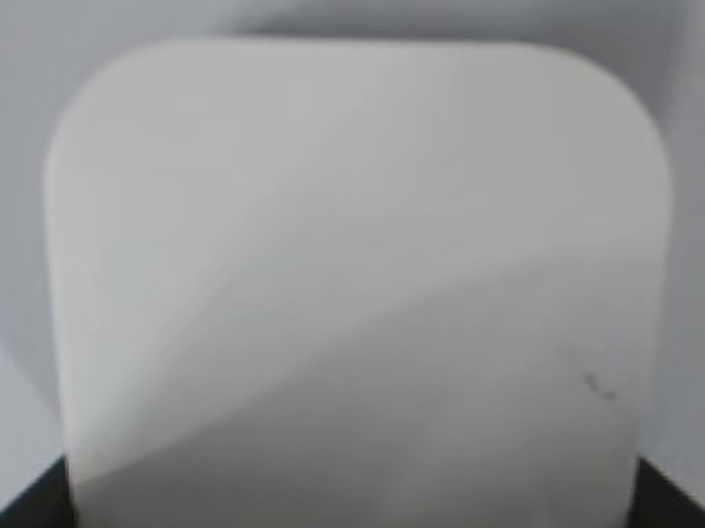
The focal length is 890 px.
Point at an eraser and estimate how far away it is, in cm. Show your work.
Location: (350, 267)
Edges: (62, 407), (638, 407)
Apparent size = 638 - 62 = 576 px
Actual size ≈ 6.0 cm
Depth = focal length * actual size / apparent size = 890 * 6.0 / 576 = 9.3 cm
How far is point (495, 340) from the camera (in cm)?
9.1
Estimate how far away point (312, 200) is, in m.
0.087
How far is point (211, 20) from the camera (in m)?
0.109
